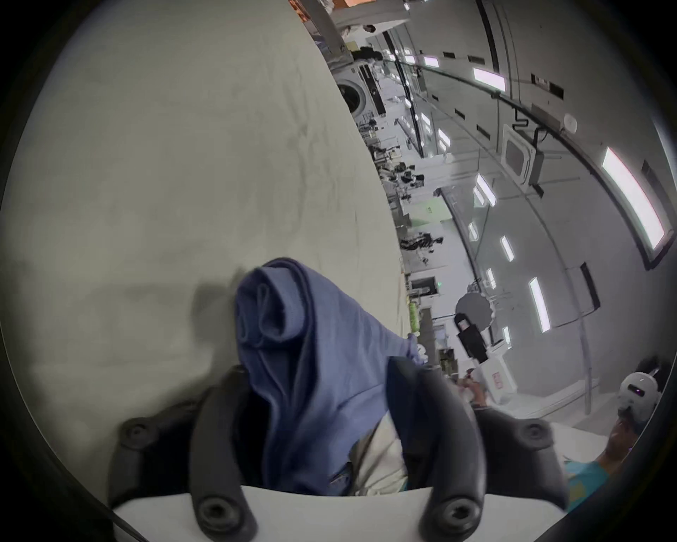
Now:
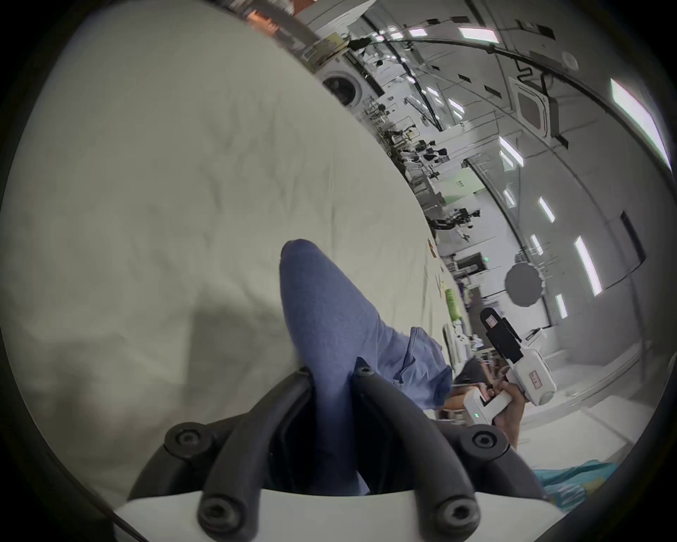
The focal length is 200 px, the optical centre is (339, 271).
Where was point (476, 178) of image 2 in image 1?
[445, 208]
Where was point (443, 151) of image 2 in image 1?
[421, 177]
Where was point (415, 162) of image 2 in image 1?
[392, 181]
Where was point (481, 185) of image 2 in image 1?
[449, 215]
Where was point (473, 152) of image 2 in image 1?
[448, 183]
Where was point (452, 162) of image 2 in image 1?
[426, 189]
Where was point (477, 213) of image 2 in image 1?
[440, 240]
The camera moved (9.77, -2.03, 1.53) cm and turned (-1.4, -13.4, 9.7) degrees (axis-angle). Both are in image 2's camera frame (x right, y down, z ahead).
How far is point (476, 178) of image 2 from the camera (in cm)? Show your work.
Same point in image 1: (445, 208)
Lens distortion: too large to triangulate
Depth by eye ≈ 440.2 cm
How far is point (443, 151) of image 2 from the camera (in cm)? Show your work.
Same point in image 1: (421, 177)
Lens distortion: too large to triangulate
Depth by eye ≈ 403.2 cm
